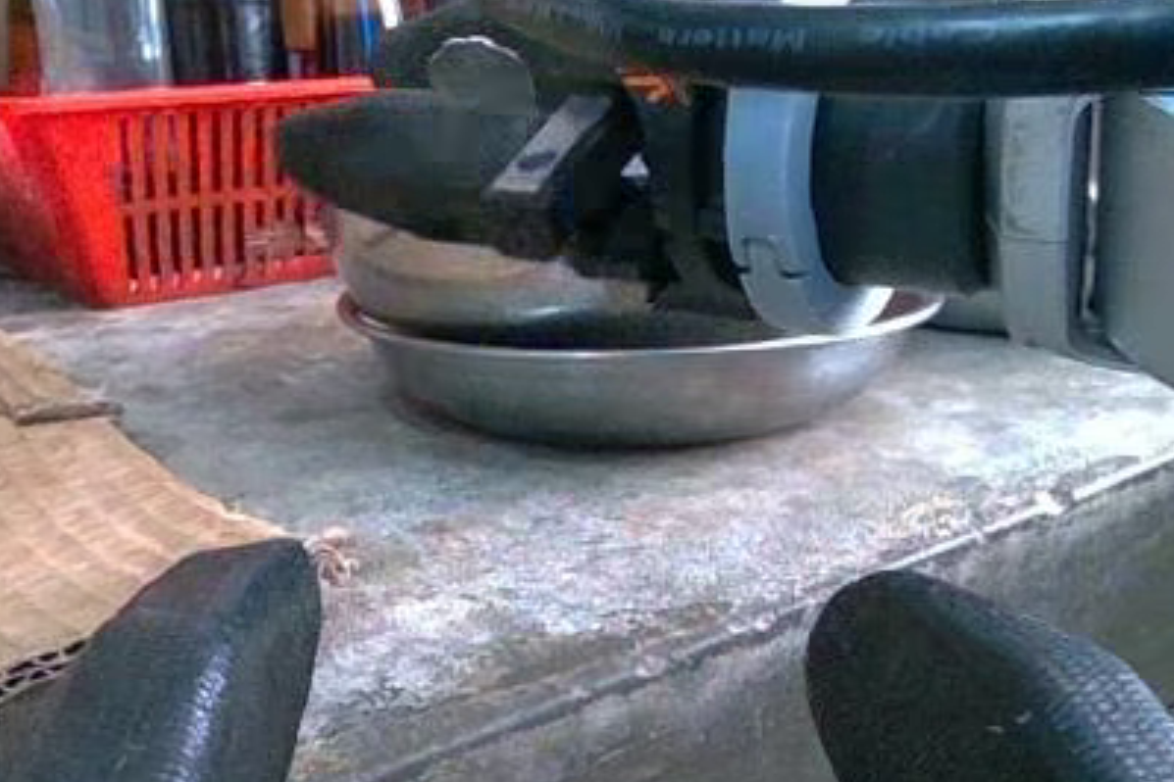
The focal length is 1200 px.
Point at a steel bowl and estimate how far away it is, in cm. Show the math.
Pixel: (575, 386)
Opposite edges: (390, 372), (884, 369)
Apparent span = sqrt((884 - 390)^2 + (372 - 369)^2) = 494 px
True span: about 12.5 cm
Depth = focal length * true span / apparent span = 1200 * 12.5 / 494 = 30.4 cm
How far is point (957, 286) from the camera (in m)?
0.17
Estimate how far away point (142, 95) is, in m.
0.45
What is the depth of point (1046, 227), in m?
0.15
